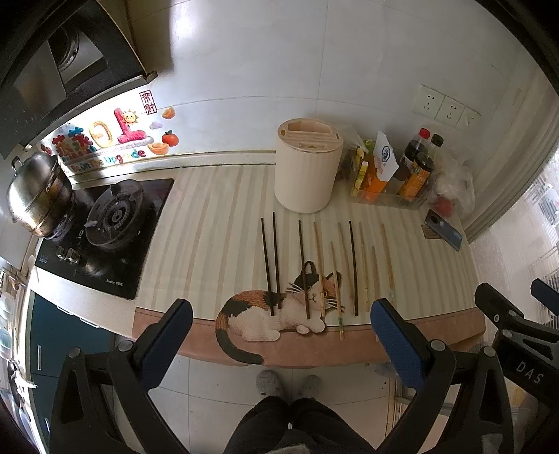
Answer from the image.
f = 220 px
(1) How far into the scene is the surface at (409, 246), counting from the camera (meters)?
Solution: About 0.56 meters.
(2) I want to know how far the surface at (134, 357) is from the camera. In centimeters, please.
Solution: About 6 centimeters.
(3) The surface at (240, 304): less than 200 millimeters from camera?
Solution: Nope.
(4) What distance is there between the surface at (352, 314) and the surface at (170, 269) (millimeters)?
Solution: About 481 millimeters.
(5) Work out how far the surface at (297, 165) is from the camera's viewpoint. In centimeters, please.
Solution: About 47 centimeters.
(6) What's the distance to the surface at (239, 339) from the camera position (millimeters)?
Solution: About 446 millimeters.
